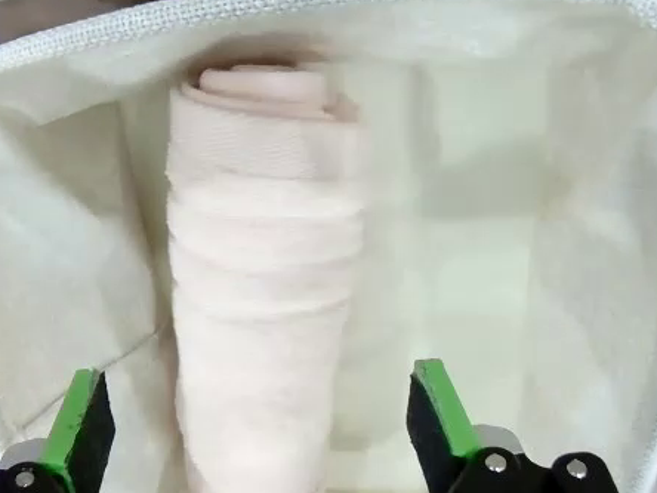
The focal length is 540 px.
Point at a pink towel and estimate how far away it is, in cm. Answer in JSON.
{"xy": [262, 311], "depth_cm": 19.3}
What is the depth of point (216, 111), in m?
0.170
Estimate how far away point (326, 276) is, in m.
0.191
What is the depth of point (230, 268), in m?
0.189
